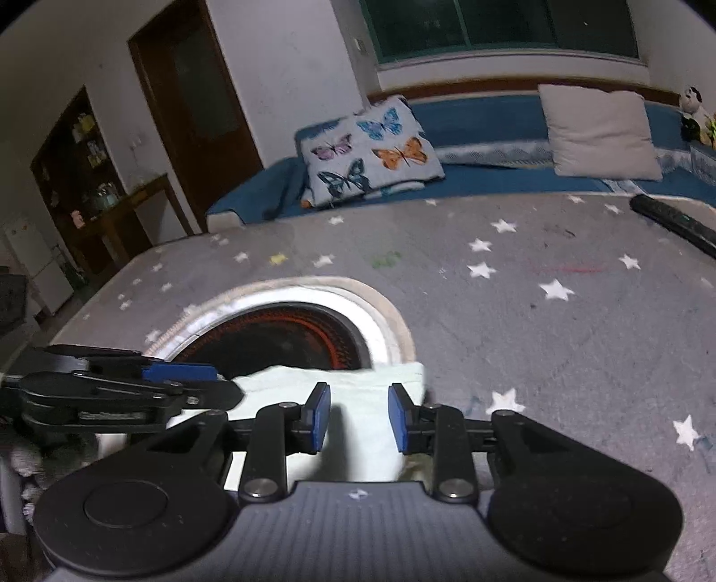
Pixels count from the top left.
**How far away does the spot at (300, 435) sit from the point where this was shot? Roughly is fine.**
The distance from the camera to the spot at (300, 435) is 4 inches.

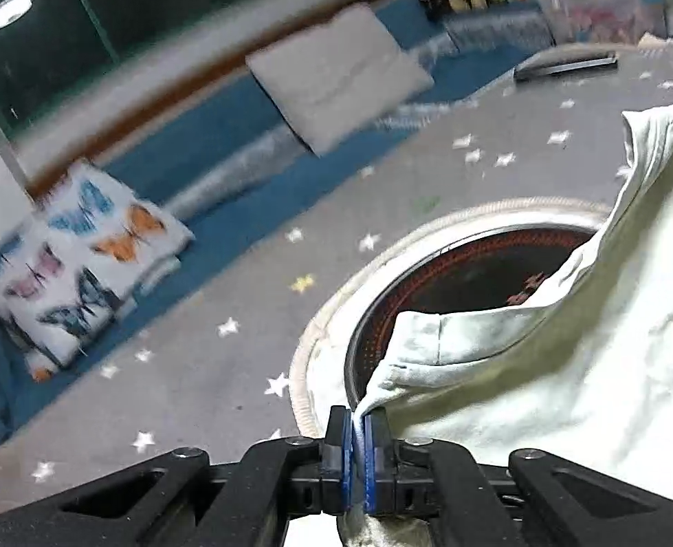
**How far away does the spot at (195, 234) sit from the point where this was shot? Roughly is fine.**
The distance from the camera to the spot at (195, 234) is 66 inches.

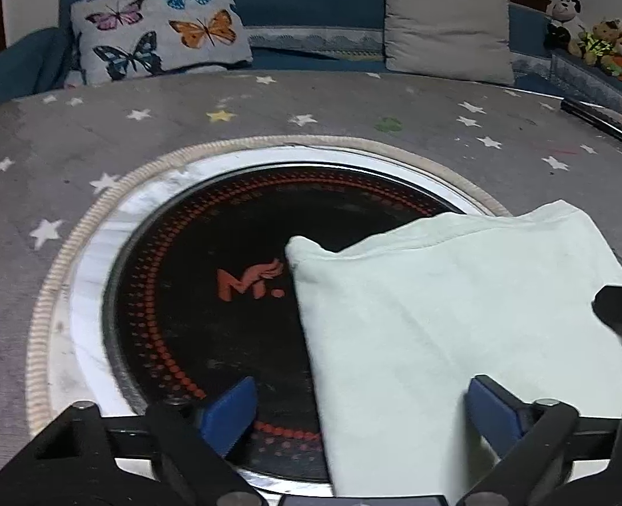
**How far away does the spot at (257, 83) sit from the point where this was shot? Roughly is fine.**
The distance from the camera to the spot at (257, 83) is 17 inches.

